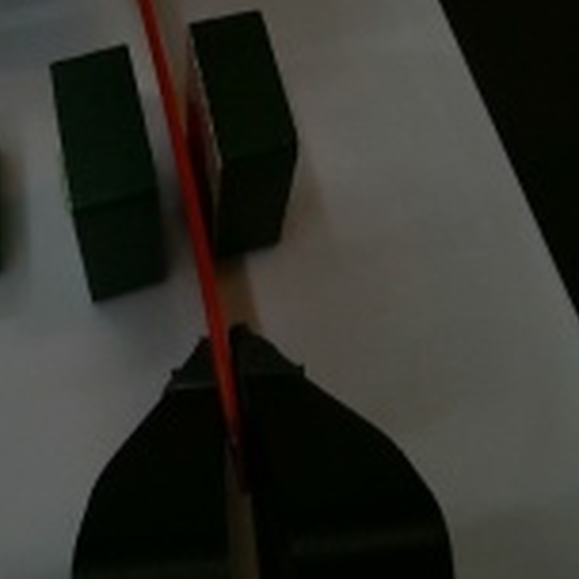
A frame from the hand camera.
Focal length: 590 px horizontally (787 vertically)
From the viewpoint of this photo, the spot at pixel <531, 321> is 15 cm away.
Judging by eye, the spot at pixel <333, 1> is 18 cm from the camera.
The actual distance between the spot at pixel <344, 321> and the spot at pixel <333, 1> is close to 8 cm.
